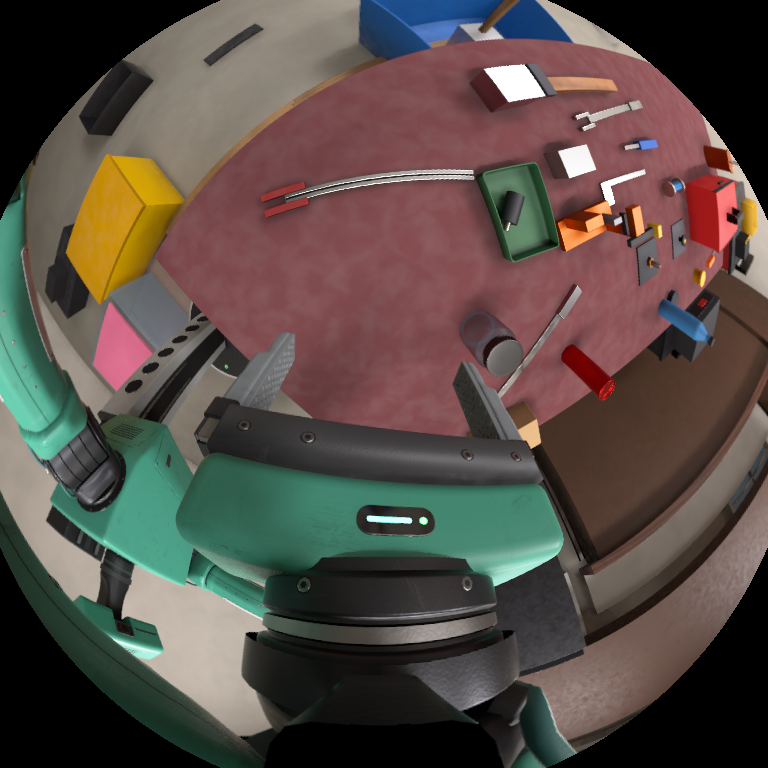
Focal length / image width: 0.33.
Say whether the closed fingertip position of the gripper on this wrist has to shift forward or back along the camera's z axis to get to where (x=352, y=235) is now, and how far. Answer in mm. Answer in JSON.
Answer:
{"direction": "forward", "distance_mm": 217}

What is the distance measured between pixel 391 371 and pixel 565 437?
1.751 metres

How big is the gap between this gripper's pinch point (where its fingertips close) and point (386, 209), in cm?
34.1

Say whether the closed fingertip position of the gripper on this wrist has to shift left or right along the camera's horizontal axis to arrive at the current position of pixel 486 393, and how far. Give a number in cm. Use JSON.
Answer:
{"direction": "right", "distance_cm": 6.2}

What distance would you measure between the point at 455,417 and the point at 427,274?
0.392m

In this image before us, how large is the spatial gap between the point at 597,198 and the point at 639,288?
0.351 m

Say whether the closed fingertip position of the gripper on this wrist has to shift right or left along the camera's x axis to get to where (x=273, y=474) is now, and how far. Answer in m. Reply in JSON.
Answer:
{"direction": "left", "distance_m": 0.024}

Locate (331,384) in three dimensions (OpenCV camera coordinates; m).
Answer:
(-0.119, 0.001, 0.563)

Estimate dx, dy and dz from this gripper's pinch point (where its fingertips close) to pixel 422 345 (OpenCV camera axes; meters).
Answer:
(0.085, -0.066, 0.361)

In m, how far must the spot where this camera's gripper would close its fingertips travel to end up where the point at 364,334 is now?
0.346

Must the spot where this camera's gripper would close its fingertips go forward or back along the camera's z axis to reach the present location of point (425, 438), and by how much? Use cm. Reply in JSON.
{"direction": "back", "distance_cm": 8.4}

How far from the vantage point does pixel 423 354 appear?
538 millimetres

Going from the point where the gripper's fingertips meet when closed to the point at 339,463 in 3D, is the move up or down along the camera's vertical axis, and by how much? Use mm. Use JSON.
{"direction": "down", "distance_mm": 38}

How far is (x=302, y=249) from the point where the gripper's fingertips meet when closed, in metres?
0.343

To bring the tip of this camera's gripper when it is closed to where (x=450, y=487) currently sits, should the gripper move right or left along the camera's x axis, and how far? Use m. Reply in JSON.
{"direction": "right", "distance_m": 0.023}

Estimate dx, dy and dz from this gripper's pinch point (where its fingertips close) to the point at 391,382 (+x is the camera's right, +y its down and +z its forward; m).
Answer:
(0.021, 0.013, 0.411)

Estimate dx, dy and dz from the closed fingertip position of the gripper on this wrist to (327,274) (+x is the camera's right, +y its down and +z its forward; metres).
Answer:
(-0.098, -0.182, 0.254)

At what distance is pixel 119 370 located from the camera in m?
0.879

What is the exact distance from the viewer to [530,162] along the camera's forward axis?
0.270 m

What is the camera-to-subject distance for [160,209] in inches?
24.52
